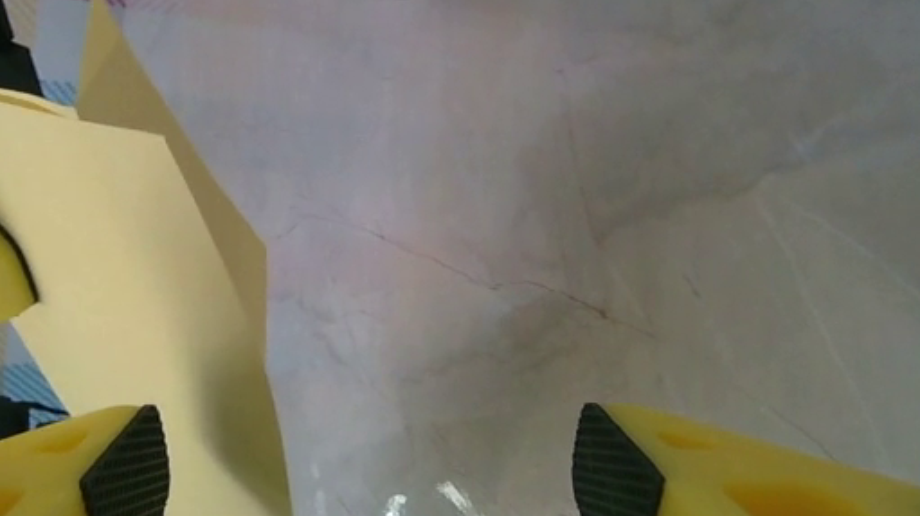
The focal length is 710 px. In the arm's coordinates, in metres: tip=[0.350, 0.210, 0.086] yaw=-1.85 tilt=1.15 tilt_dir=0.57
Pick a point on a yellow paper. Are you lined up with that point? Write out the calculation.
Yellow paper: at (141, 320)
Going straight down, the gripper lands at: (724, 399)
Error right in the image ≈ -0.024 m
Error up in the image ≈ 0.016 m
Image right, in the arm's axes = (cos(yaw), sin(yaw)) = (cos(-1.85), sin(-1.85)) = (-0.276, -0.961)
Image up, in the arm's axes = (-sin(yaw), cos(yaw)) = (0.961, -0.276)
Move = error right * image right + error up * image up = -0.024 * (-0.276, -0.961) + 0.016 * (0.961, -0.276) = (0.022, 0.019) m
New position = tip + move = (0.350, 0.210) + (0.022, 0.019) = (0.372, 0.229) m
Length of the move = sqrt(0.022^2 + 0.019^2) = 0.029 m
Lined up (within 0.02 m)? 0.029 >= 0.02, so no
